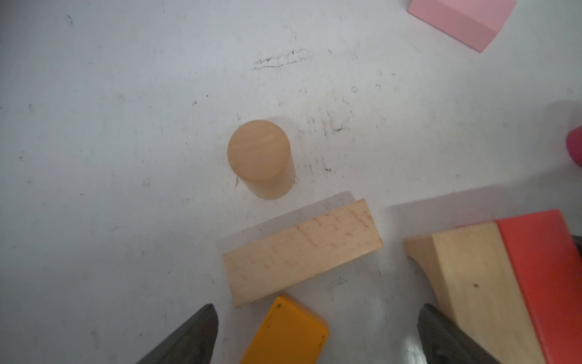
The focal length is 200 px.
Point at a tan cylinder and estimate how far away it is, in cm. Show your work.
Location: (259, 147)
Endpoints: (241, 179), (287, 137)
Size in pixels = sqrt((287 - 241)**2 + (179 - 137)**2) = 62 px
Physical size ~ 2.8 cm
Distance = focal length * physical size / size in pixels = 200 * 2.8 / 62 = 9.0 cm
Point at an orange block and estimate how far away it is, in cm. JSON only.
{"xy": [292, 335], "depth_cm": 9.0}
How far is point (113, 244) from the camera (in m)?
0.112
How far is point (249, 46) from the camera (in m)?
0.145
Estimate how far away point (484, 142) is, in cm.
12.8
